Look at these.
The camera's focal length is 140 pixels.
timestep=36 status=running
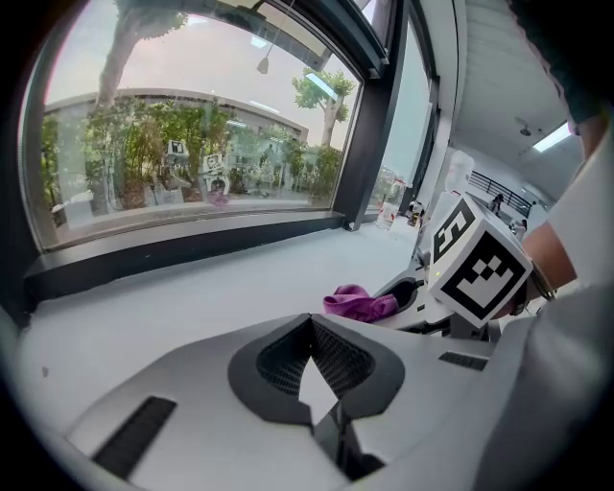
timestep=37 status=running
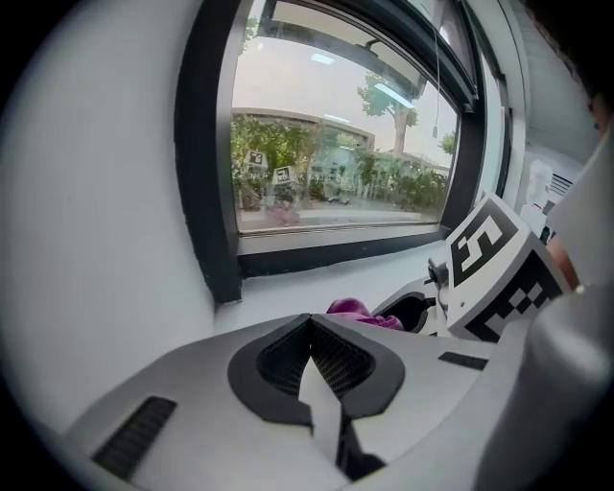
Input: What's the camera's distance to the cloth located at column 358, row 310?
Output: About 0.172 m
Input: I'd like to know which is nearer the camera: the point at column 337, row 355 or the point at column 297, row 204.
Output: The point at column 337, row 355
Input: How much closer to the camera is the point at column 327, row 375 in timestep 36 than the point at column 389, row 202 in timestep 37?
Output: 0.333 m
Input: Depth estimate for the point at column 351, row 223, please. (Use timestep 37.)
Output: About 0.361 m
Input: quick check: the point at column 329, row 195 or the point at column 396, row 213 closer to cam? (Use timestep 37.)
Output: The point at column 329, row 195
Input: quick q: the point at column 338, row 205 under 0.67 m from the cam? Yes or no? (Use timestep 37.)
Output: Yes
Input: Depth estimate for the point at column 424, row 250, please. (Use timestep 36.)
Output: About 0.131 m
